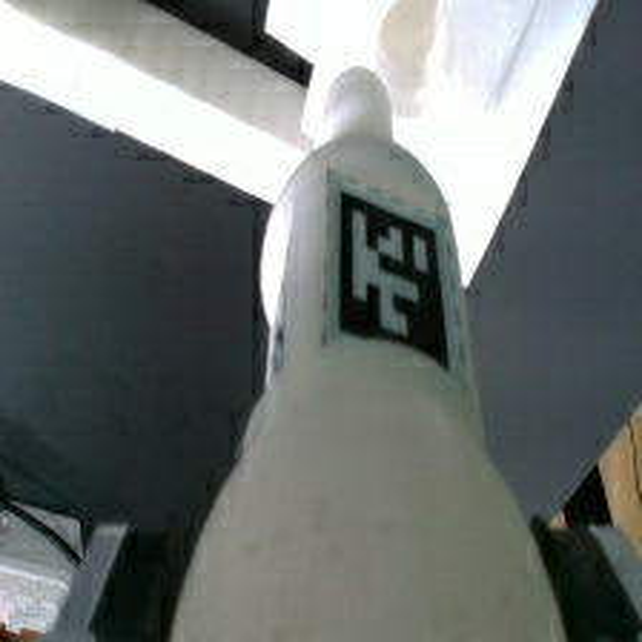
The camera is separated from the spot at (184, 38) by 19cm.
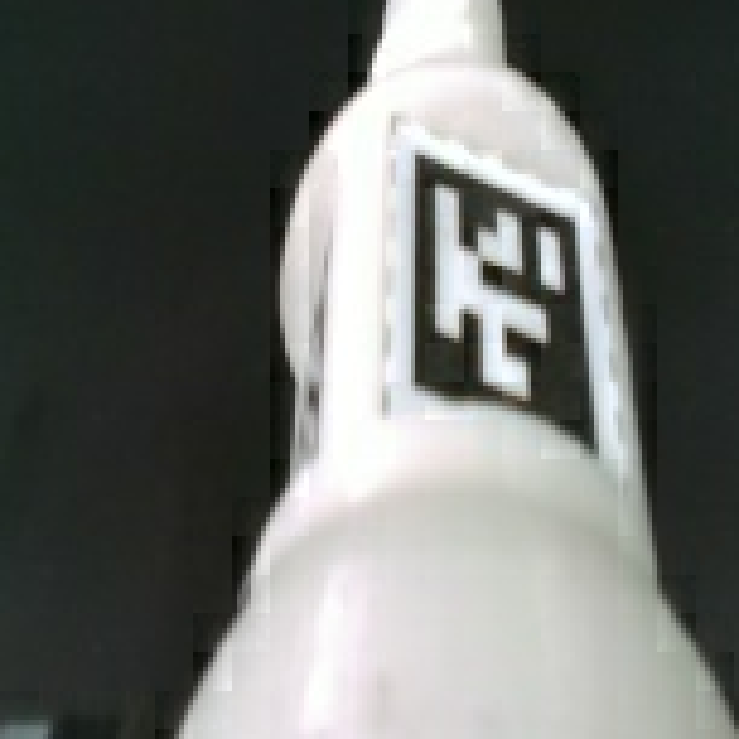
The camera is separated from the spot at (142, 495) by 12cm.
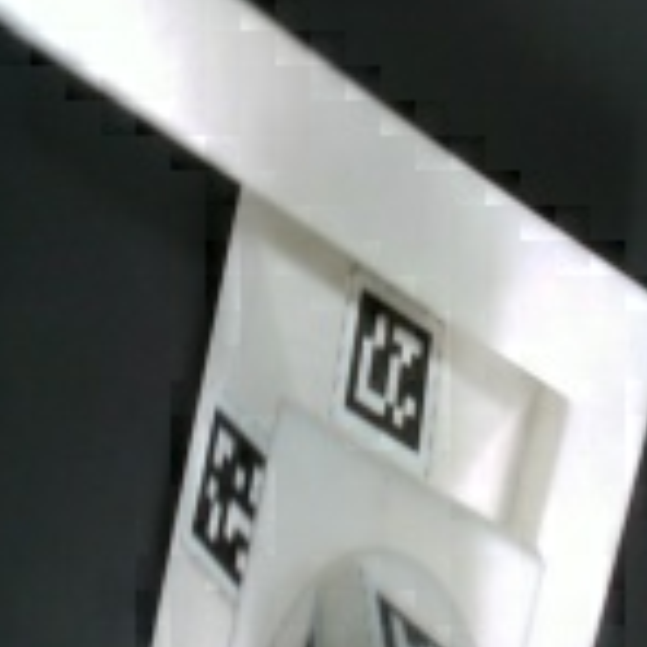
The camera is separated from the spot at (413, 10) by 18cm.
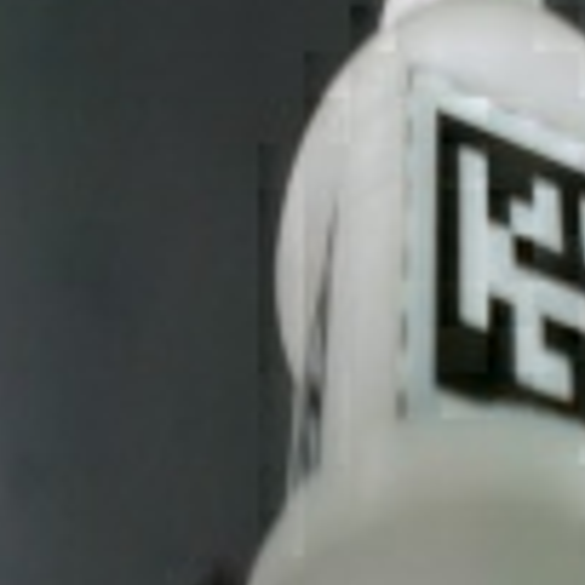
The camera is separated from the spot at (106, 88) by 22cm.
